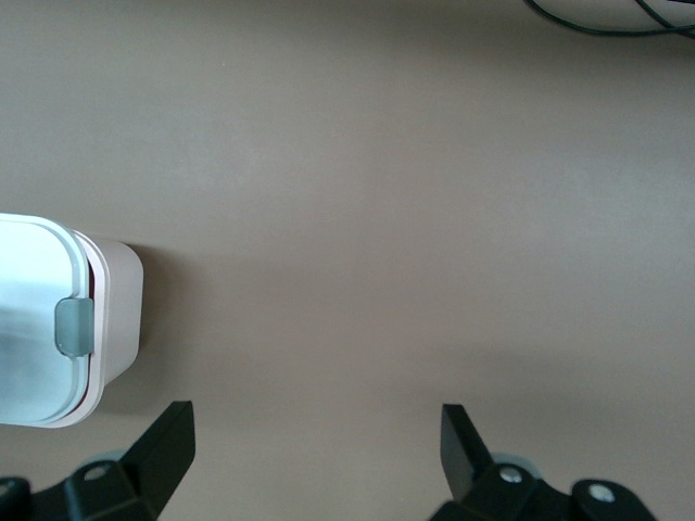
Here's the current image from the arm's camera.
The point at [666, 417] further away than the grey clip at [74, 326]? Return JSON.
=> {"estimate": true}
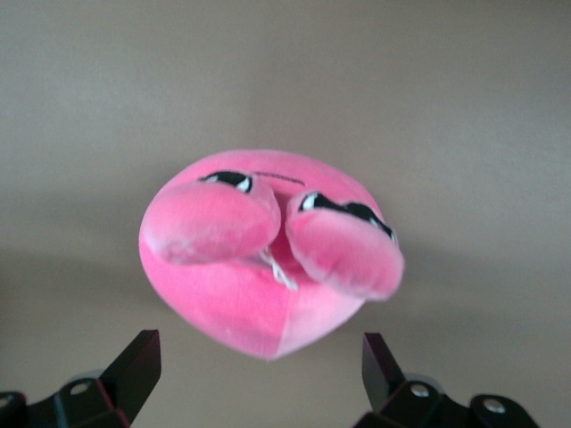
The point at [517, 267] further away than the toy at [268, 250]? Return JSON.
=> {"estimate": true}
